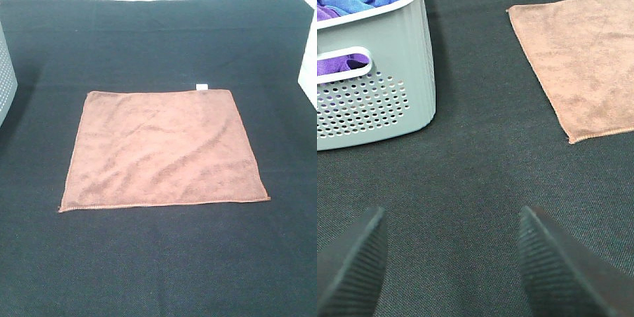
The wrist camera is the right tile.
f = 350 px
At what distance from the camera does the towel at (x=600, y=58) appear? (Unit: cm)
54.8 cm.
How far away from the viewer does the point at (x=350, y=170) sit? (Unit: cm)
43.3 cm.
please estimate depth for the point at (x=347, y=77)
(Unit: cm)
35.2 cm.
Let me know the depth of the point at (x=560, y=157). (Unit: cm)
43.7 cm.
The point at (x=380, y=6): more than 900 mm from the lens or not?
Nope.
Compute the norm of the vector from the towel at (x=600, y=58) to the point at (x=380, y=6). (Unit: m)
0.358 m.
